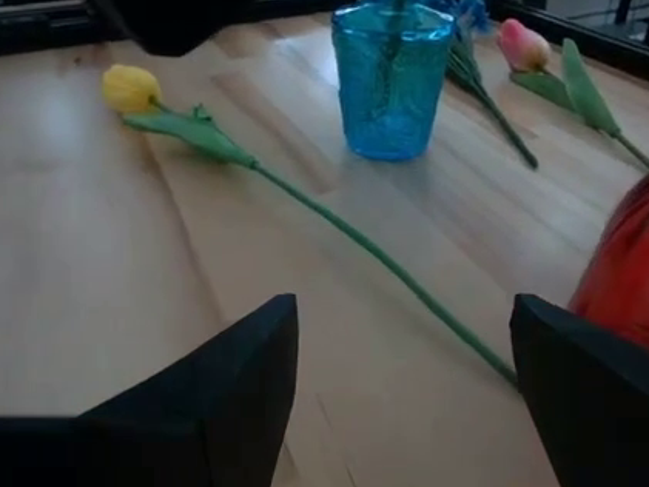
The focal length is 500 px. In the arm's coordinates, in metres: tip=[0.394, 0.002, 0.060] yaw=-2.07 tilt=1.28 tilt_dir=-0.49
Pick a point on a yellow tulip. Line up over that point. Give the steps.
Yellow tulip: at (130, 90)
Where the gripper would land: (402, 479)
Gap right in the image ≈ -0.163 m
Gap up in the image ≈ 0.239 m
Image right, in the arm's axes = (cos(yaw), sin(yaw)) = (cos(-2.07), sin(-2.07)) = (-0.479, -0.878)
Image up, in the arm's axes = (-sin(yaw), cos(yaw)) = (0.878, -0.479)
Move = gap right · image right + gap up · image up = -0.163 · (-0.479, -0.878) + 0.239 · (0.878, -0.479) = (0.288, 0.029) m
Target = tip + move = (0.394, 0.002) + (0.288, 0.029) = (0.682, 0.031) m
Length of the move = √(0.288² + 0.029²) = 0.289 m
Lined up to begin with (within 0.02 m)? 0.289 ≥ 0.02, so no
